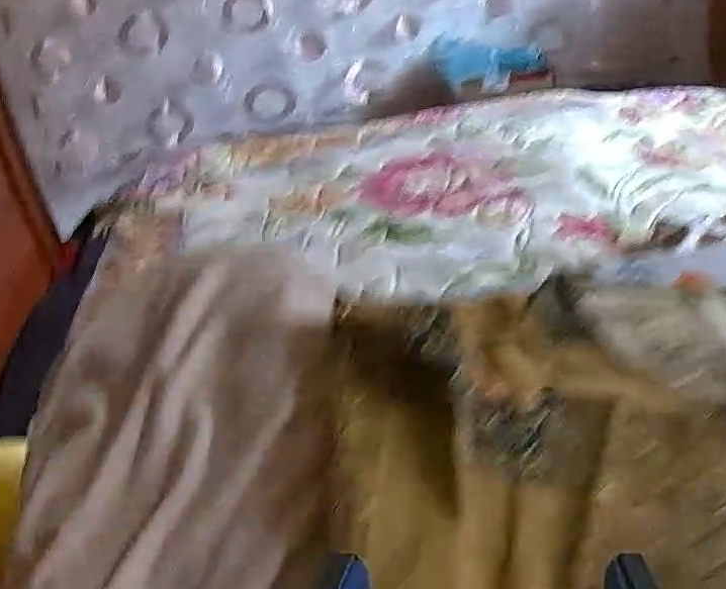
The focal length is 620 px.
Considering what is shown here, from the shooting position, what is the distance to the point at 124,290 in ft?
0.95

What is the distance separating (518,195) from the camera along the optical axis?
0.96 meters

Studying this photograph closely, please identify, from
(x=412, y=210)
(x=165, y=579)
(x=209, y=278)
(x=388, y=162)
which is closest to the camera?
(x=165, y=579)

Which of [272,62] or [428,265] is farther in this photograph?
[272,62]

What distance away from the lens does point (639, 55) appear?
190.8cm

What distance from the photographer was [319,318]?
9.91 inches

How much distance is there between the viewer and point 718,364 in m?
0.23

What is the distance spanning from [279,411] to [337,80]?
5.886ft

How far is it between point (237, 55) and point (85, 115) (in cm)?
49.9

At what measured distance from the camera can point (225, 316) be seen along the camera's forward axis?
10.06 inches

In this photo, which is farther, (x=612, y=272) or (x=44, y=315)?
(x=44, y=315)

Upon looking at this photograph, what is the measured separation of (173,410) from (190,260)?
0.08 m

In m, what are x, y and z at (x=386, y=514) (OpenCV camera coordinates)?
(0.006, 0.065, 0.179)

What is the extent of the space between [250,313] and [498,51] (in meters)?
1.80

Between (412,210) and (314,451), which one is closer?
(314,451)

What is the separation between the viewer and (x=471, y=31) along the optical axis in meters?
1.85

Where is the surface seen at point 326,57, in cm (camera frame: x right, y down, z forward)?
(-13.6, -72.9, 182.8)

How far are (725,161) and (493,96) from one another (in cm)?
83.9

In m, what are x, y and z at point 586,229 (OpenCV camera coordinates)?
(0.306, -0.097, 0.836)

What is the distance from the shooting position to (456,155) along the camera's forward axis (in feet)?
3.70

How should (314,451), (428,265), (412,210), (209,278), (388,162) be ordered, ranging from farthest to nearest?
(388,162) > (412,210) > (428,265) > (209,278) > (314,451)

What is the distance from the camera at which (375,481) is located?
0.620 ft

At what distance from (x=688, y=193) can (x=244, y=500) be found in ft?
3.01
